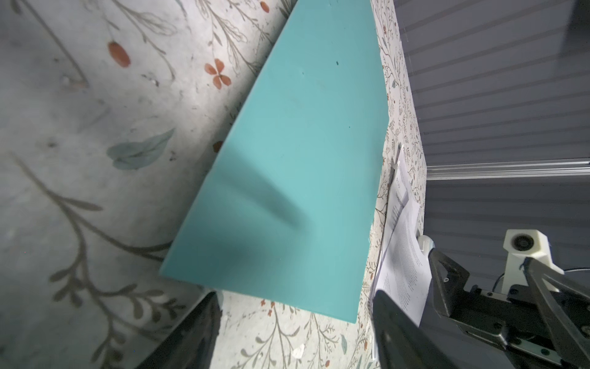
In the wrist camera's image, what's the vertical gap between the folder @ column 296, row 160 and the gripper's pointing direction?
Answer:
Up by 4.0 cm
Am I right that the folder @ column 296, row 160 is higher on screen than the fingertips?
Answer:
Yes
